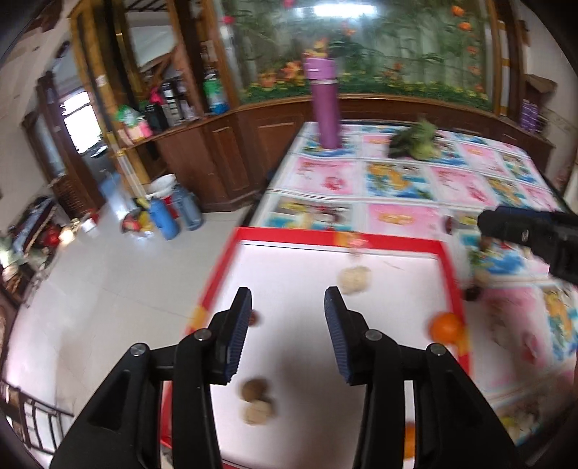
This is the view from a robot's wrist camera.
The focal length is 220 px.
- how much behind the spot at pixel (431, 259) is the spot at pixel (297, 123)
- approx. 0.98 m
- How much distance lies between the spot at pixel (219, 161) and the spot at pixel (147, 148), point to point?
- approx. 0.85 m
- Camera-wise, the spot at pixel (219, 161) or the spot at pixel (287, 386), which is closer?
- the spot at pixel (287, 386)
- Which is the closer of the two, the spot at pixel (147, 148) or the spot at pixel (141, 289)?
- the spot at pixel (141, 289)
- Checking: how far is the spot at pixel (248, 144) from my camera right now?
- approx. 1.39 m
